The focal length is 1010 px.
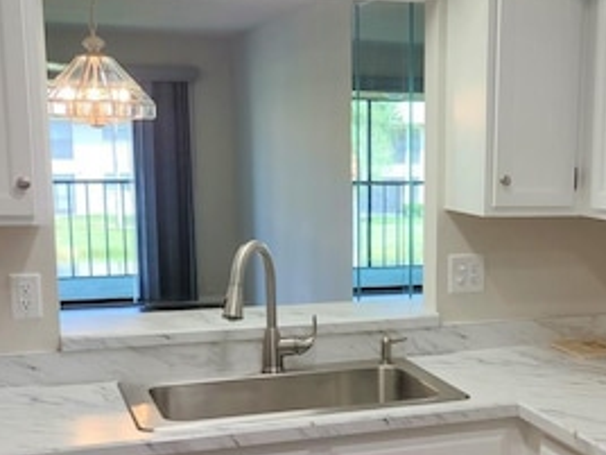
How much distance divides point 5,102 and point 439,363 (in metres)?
1.30

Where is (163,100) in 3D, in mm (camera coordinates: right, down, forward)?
(-879, -808, 6920)

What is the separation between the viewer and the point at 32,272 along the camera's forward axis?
269cm

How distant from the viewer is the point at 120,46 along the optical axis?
6.71 metres

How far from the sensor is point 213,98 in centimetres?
690

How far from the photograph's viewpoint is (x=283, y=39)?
18.6 feet

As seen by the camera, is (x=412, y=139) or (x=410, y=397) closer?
(x=410, y=397)

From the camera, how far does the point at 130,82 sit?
14.0ft

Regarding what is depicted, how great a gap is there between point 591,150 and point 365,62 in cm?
231

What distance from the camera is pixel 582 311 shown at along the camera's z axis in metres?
3.08

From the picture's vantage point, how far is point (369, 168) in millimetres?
5302

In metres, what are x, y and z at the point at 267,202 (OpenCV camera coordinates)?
(-0.20, -0.14, 6.14)

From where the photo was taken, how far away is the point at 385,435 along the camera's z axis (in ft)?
7.66

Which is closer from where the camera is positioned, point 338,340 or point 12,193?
point 12,193

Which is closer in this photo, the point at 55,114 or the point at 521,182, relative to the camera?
the point at 521,182

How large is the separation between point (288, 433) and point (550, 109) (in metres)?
1.11

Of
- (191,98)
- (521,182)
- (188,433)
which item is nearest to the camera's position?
(188,433)

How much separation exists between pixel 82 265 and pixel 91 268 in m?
0.06

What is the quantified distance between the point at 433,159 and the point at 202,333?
0.84 metres

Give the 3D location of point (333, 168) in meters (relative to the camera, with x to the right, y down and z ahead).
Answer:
(0.15, -0.28, 4.96)

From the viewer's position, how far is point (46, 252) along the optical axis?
106 inches

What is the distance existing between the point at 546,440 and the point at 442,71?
116cm

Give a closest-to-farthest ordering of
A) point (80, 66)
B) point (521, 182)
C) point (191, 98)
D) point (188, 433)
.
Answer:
point (188, 433) → point (521, 182) → point (80, 66) → point (191, 98)
